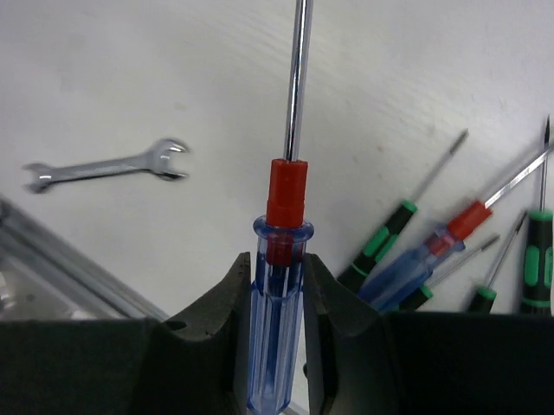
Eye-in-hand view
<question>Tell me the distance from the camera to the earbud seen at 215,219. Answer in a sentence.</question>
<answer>I can't answer that: there isn't an earbud in the photo.</answer>
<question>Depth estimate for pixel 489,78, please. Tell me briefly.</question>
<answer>Somewhere near 19.5 cm.</answer>
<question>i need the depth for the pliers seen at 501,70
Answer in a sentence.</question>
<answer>The camera can't see the pliers from here.</answer>
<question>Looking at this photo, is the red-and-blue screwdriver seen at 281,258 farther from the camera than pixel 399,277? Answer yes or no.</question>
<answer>No.</answer>
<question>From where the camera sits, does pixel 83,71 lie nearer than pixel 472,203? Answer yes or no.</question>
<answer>No.</answer>
